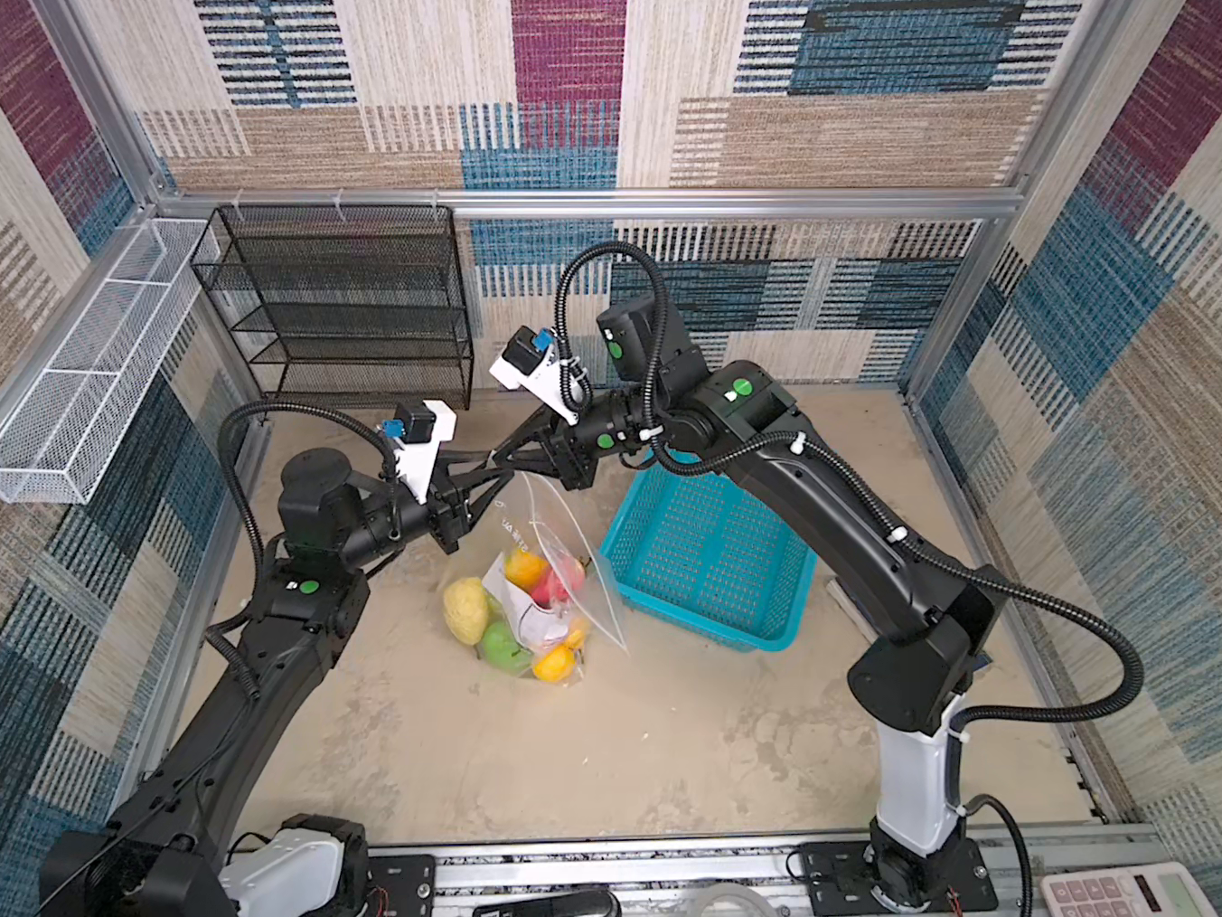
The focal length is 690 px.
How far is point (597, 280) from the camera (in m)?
1.096
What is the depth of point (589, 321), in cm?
115.6
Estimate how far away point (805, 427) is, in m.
0.532
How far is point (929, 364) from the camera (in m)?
1.203
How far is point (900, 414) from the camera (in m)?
1.195
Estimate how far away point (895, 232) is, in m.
1.033
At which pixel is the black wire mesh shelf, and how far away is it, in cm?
(313, 297), 110.6 cm
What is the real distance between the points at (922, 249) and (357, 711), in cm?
105.7
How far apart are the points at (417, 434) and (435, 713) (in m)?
0.428
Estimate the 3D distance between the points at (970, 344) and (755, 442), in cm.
79.9
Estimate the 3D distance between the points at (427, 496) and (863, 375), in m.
0.936
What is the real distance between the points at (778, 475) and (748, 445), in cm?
3.4
